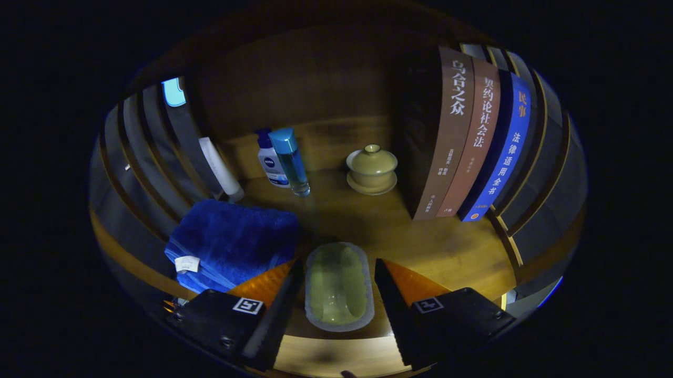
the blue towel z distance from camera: 7in
